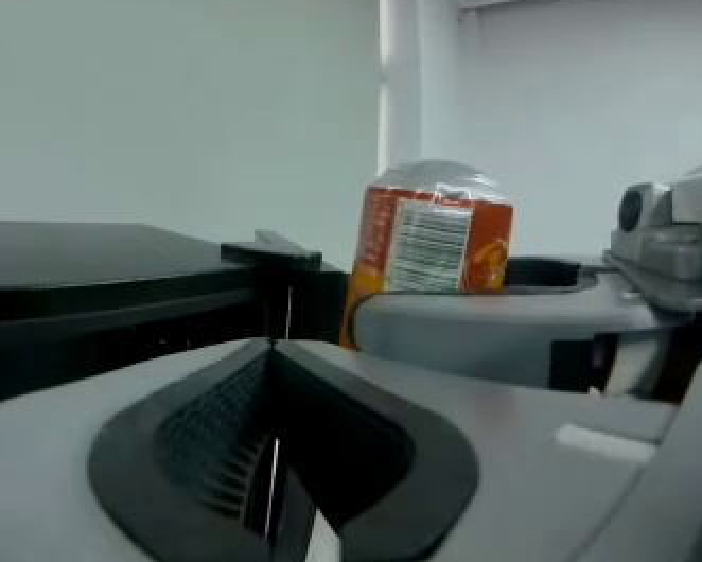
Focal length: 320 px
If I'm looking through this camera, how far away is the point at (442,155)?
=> 1.84 m
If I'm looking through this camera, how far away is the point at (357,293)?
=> 0.13 m
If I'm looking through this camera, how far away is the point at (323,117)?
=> 1.15 m
